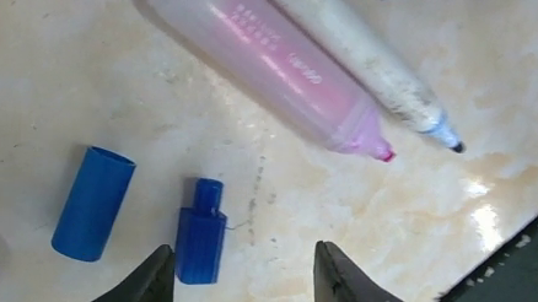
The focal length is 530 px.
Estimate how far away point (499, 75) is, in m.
0.218
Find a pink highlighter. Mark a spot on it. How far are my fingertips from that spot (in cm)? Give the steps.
Where the fingertips would meet: at (248, 255), depth ≈ 14.9 cm
Pink highlighter: at (211, 7), depth ≈ 14.7 cm
Forward = object depth - fingertip depth = 14.7 - 14.9 = -0.2 cm
Right of the fingertips ≈ -1.0 cm
Down from the fingertips ≈ -6.9 cm
Distance = √(forward² + right² + down²) = √((-0.2)² + (-1.0)² + (-6.9)²) = 7.0 cm
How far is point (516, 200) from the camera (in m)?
0.244
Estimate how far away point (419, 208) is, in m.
0.219
